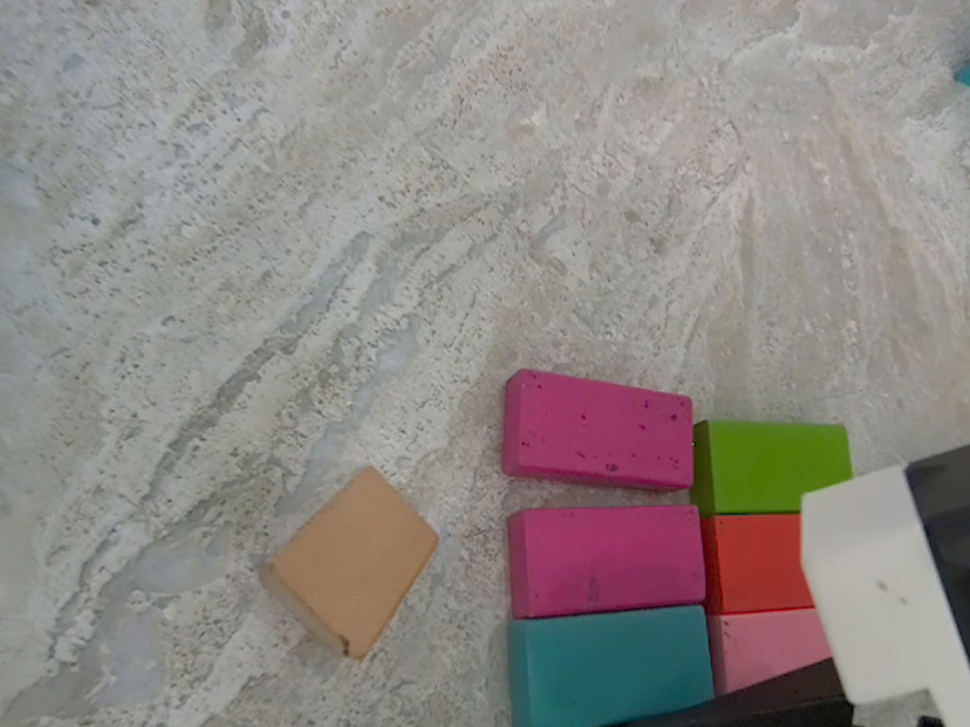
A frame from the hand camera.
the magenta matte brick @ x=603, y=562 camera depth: 23cm
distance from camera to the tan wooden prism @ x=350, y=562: 19cm
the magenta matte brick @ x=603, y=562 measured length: 6cm
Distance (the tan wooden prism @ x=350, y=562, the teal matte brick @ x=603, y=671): 8cm
